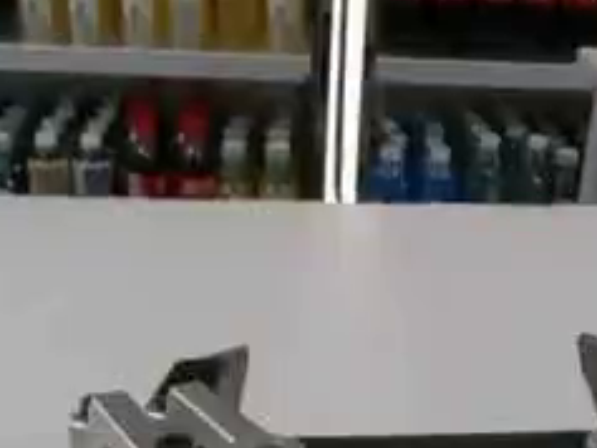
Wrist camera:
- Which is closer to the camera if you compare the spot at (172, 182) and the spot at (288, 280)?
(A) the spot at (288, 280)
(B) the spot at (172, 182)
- A
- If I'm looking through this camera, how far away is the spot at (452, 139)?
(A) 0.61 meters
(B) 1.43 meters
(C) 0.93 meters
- B
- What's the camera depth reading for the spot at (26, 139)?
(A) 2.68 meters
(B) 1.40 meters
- B
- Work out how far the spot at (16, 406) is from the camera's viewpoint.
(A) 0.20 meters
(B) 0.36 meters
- B
